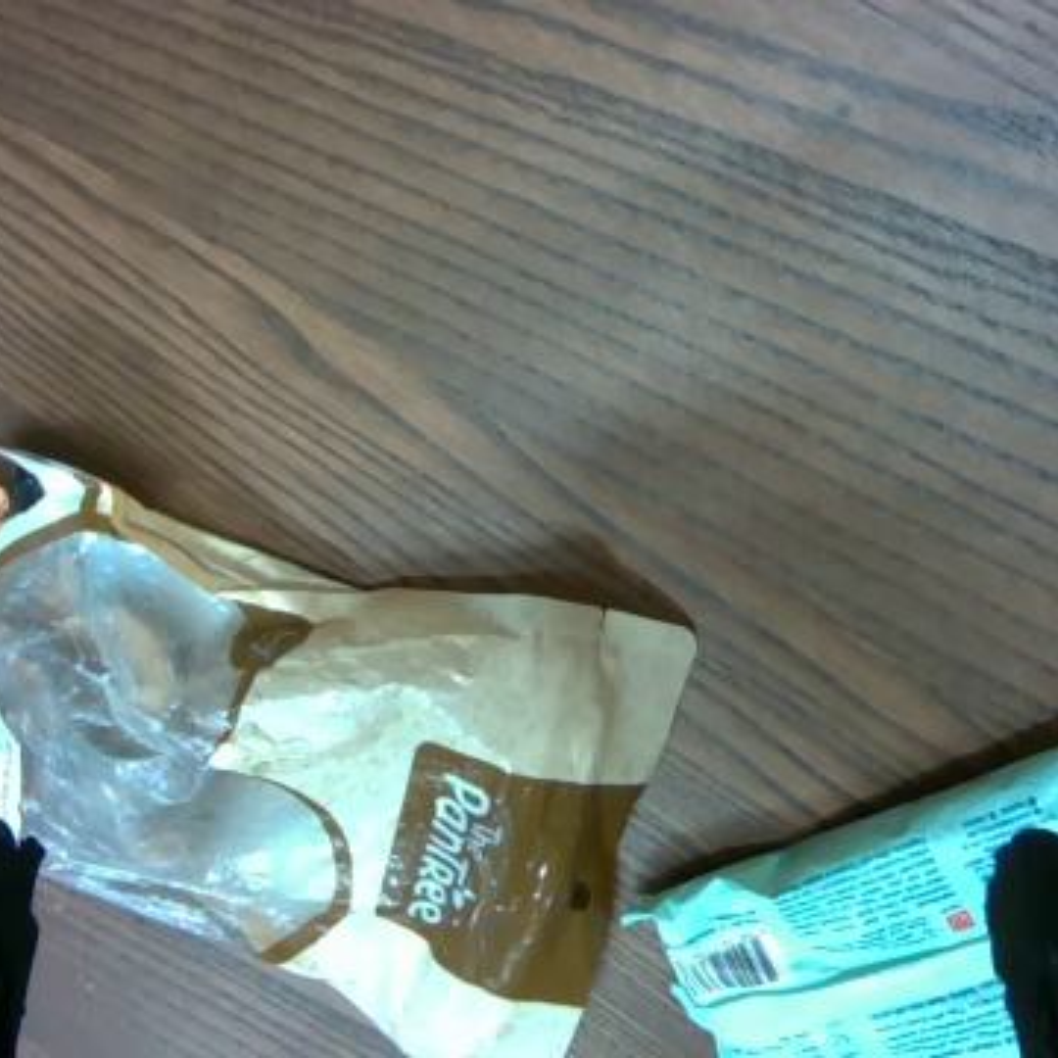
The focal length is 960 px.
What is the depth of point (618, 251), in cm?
22.8
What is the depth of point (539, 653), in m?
0.233
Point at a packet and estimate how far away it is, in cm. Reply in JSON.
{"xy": [318, 765], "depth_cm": 24.3}
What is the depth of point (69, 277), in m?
0.266
